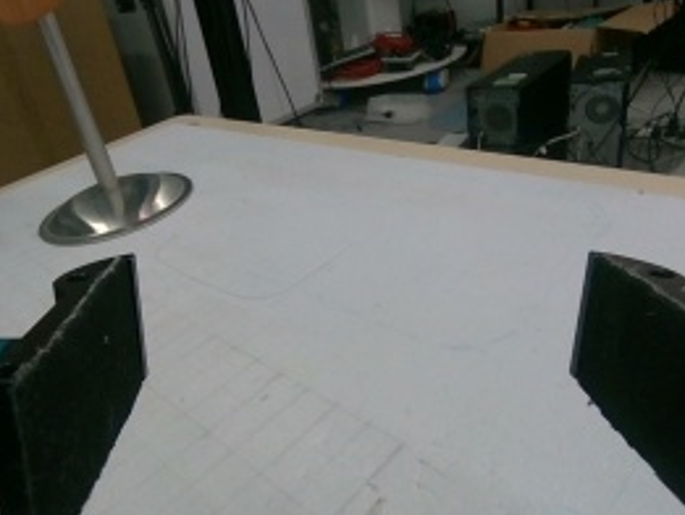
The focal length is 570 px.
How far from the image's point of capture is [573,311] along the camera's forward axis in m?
0.299

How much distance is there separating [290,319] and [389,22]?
10.471ft

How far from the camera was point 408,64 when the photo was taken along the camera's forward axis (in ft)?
9.723

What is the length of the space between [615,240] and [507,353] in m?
0.120

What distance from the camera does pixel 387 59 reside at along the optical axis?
9.821 ft

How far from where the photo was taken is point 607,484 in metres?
0.212

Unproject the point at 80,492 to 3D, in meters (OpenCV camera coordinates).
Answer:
(-0.035, 0.031, 0.073)

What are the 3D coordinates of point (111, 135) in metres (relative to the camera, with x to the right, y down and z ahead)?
(-0.831, -0.439, 1.995)

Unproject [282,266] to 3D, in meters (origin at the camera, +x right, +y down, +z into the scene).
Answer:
(-0.041, 0.006, 0.383)

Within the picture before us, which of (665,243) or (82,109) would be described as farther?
(82,109)

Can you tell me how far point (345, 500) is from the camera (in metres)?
0.220

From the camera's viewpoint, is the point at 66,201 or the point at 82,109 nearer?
the point at 82,109

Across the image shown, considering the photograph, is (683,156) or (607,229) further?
(683,156)

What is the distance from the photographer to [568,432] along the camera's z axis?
0.768 ft

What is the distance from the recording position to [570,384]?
0.839 feet

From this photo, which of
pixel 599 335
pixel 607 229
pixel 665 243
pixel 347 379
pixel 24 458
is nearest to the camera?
pixel 24 458

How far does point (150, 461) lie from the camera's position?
9.90 inches

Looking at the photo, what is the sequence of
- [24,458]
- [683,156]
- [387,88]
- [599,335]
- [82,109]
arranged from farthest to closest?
1. [387,88]
2. [683,156]
3. [82,109]
4. [599,335]
5. [24,458]

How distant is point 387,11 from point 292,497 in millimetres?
3299

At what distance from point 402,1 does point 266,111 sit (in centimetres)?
145.1

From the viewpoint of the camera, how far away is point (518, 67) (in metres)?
1.813

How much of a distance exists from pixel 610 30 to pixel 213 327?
2.490 m

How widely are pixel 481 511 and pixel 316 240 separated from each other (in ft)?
0.769
